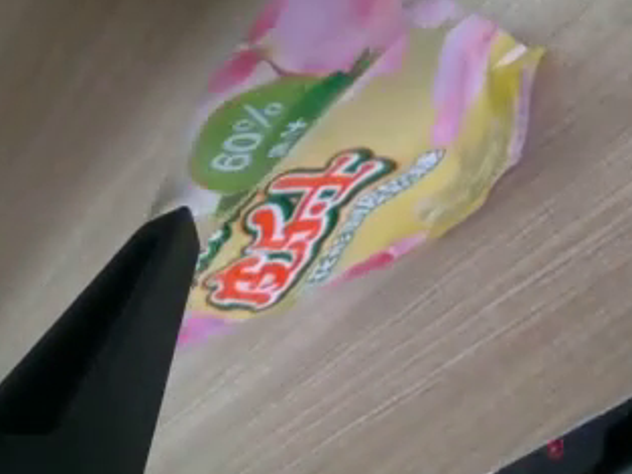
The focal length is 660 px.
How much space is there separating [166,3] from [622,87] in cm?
22.8

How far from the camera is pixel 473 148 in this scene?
0.694ft

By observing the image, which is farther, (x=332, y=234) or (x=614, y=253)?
(x=614, y=253)

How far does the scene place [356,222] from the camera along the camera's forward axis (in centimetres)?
20.8

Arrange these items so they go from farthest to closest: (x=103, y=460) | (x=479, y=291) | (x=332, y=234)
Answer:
(x=479, y=291), (x=332, y=234), (x=103, y=460)

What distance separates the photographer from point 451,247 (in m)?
0.319

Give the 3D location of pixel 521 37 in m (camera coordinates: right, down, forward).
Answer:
(0.090, -0.087, 0.279)

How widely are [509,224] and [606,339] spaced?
72mm

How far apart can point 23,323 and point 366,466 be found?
25.4cm

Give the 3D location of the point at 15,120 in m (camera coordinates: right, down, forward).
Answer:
(-0.177, -0.069, 0.419)

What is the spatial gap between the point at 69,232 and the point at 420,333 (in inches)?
8.99

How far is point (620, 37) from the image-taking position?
261 mm

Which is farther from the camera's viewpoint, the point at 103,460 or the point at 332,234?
the point at 332,234

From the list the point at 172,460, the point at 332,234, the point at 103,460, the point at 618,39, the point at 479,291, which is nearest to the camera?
the point at 103,460

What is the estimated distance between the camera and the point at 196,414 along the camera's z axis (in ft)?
1.394

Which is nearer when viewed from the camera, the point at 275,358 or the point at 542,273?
the point at 542,273

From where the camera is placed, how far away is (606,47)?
0.265 meters

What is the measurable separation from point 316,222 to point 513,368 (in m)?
0.175

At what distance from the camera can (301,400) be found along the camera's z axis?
387mm

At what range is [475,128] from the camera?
204mm

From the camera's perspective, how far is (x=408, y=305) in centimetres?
33.9

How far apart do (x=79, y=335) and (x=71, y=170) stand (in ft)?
1.121

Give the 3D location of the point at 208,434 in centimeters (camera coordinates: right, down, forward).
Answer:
(-6.6, 12.6, 42.6)
